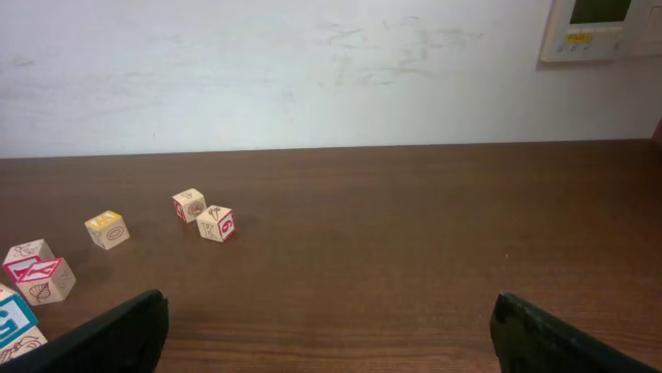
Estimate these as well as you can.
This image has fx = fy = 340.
Which way to the yellow block located at [97, 223] from the tool tip, left or right?
Answer: left
What is the depth value of the yellow block located at [97, 223] (centimeters)? A rough figure will do.
Answer: 40
